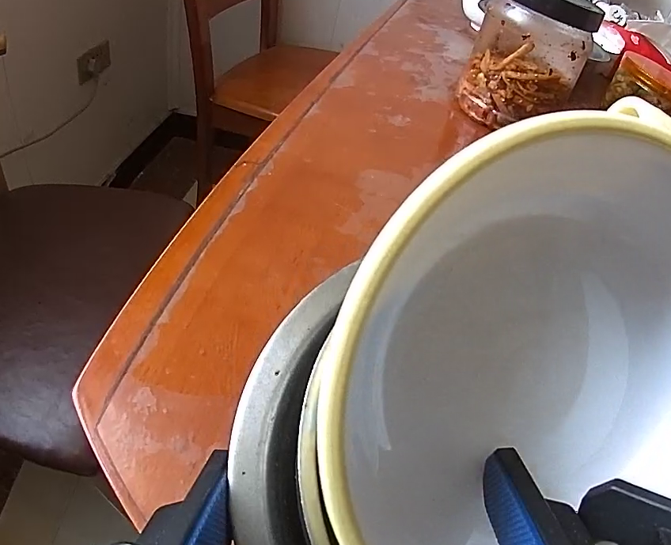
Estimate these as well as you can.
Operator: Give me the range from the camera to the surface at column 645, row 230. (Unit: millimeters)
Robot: Roughly 100 millimeters from the viewpoint.
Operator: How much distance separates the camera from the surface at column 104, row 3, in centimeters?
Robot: Around 91.7 centimeters.
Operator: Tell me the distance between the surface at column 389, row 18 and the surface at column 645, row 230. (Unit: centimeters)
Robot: The distance is about 57.1 centimeters.
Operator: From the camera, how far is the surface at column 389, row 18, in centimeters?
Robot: Somewhere near 57.2 centimeters.
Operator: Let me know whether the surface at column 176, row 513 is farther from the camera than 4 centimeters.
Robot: yes
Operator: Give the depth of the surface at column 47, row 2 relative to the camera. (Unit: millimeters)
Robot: Roughly 738 millimeters from the viewpoint.
